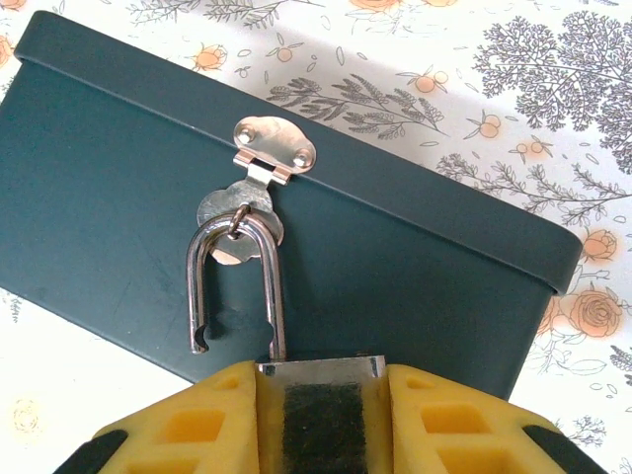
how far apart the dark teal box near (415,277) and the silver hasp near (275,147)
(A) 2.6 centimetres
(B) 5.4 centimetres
B
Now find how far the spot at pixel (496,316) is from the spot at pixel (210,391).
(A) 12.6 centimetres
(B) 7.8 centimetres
B
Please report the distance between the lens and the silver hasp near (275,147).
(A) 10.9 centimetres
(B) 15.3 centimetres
A
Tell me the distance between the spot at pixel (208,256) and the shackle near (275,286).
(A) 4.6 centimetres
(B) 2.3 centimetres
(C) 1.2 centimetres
B
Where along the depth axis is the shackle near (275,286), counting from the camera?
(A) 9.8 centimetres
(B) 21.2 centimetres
A
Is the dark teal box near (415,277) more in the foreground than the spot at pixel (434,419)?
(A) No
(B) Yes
A
